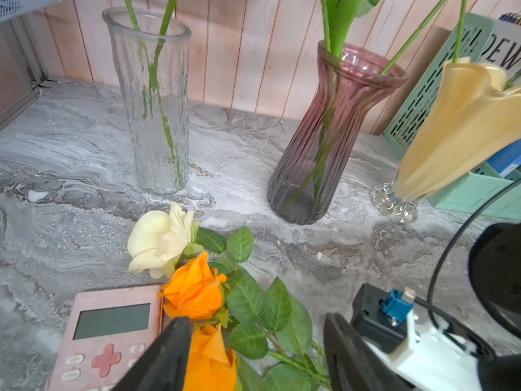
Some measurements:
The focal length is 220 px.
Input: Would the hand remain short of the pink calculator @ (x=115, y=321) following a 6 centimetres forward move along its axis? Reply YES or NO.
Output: YES
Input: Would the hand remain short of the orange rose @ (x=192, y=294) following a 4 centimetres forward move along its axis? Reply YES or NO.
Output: YES
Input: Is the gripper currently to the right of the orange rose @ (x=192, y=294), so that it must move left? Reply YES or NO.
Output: YES
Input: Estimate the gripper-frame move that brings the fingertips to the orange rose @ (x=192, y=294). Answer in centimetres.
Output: 5.5 to the left, then 6.9 down, then 7.3 forward
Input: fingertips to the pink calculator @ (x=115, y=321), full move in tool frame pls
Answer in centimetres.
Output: 13.1 to the left, then 10.1 down, then 7.3 forward
